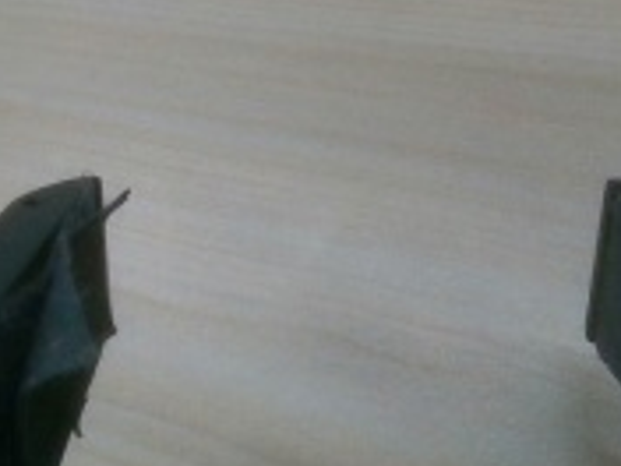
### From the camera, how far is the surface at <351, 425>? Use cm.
Somewhere near 13.4 cm.

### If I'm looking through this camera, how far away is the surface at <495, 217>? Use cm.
14.4 cm, roughly.

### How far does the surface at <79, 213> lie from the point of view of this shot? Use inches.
Estimated at 3.5 in.

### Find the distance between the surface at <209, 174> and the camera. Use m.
That's 0.162 m.

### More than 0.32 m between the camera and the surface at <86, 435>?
No

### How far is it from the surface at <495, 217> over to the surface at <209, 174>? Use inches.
Just about 2.3 in.

